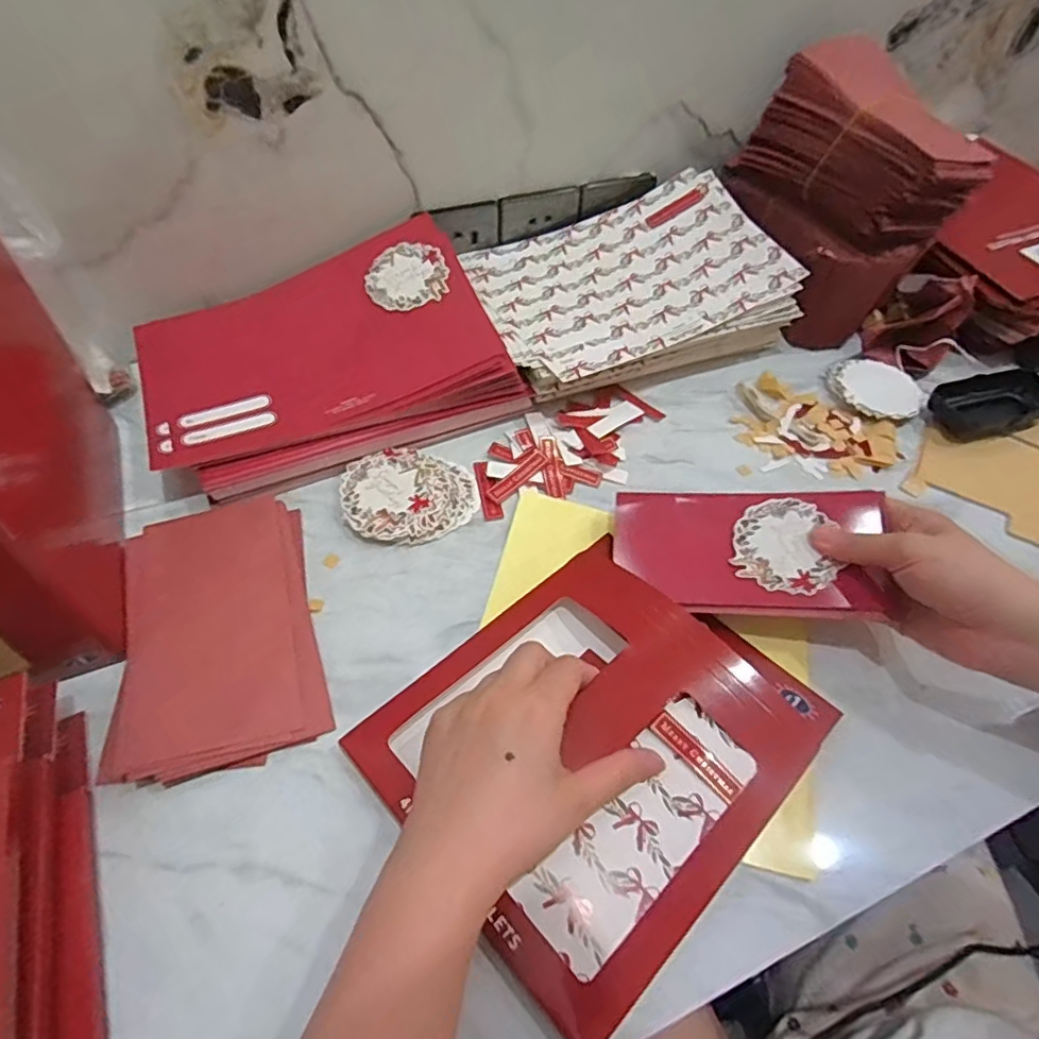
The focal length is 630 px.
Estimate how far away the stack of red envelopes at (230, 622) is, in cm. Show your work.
Endpoints: (215, 508), (215, 771)
Physical span ≈ 17.0 cm
Span in the image = 771 - 508 = 263 px
Depth = focal length · physical span / span in the image = 630 · 17.0 / 263 = 40.7 cm
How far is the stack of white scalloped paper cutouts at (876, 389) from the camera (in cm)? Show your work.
Endpoints: (829, 371), (923, 406)
Physical span ≈ 9.0 cm
Span in the image = √((923 - 829)² + (406 - 371)²) = 100 px
Depth = focal length · physical span / span in the image = 630 · 9.0 / 100 = 56.7 cm
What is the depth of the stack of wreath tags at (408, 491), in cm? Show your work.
Endpoints: (339, 497), (480, 497)
Physical span ≈ 10.8 cm
Span in the image = 480 - 339 = 141 px
Depth = focal length · physical span / span in the image = 630 · 10.8 / 141 = 48.3 cm
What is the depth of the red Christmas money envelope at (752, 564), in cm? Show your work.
Endpoints: (611, 533), (883, 533)
Physical span ≈ 18.2 cm
Span in the image = 883 - 611 = 272 px
Depth = focal length · physical span / span in the image = 630 · 18.2 / 272 = 42.2 cm
